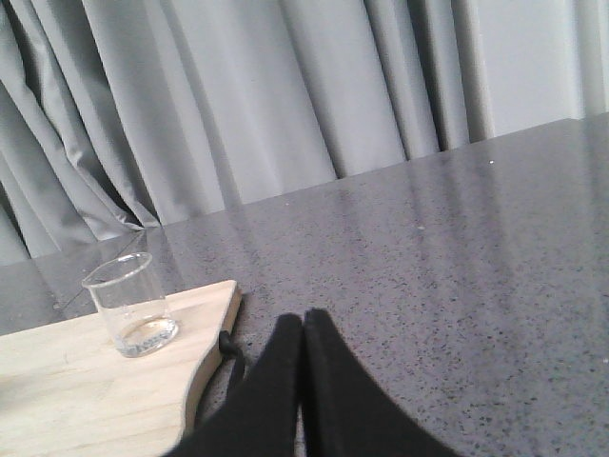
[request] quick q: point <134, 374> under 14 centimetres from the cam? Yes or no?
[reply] No.
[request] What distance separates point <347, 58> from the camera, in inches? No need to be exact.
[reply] 26 inches.
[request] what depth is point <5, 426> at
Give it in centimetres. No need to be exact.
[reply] 29 centimetres.
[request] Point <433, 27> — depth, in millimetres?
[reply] 661 millimetres.
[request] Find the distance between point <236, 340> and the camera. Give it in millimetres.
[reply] 348 millimetres.
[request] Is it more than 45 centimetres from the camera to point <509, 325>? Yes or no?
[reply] No.
